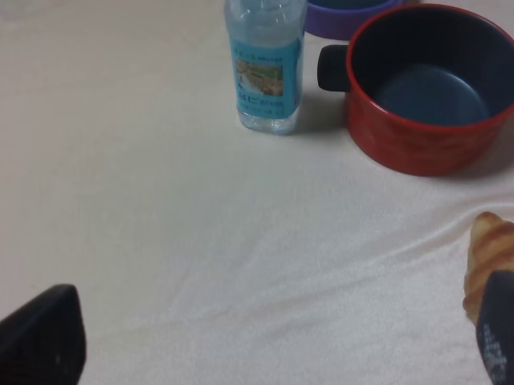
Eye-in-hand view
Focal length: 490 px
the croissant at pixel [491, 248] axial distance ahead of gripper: 21.2 cm
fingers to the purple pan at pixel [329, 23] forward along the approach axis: 43.4 cm
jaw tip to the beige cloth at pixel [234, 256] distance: 28.3 cm
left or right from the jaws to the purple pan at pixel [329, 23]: right
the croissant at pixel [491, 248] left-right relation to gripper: right
